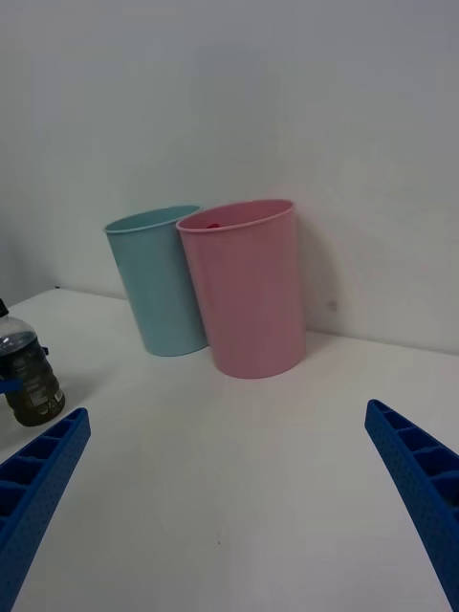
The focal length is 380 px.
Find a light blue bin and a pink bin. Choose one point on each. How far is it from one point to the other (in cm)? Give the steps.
Light blue bin: at (159, 281), depth ≈ 57.2 cm
Pink bin: at (247, 286), depth ≈ 47.1 cm
Difference across the image ≈ 12.8 cm
Depth difference = 57.2 − 47.1 = 10.1 cm
Straight-line distance = √(difference across the image² + depth difference²) = √(12.8² + 10.1²) = 16.3 cm
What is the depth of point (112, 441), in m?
0.470
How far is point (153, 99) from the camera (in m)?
0.616
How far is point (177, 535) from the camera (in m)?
0.338
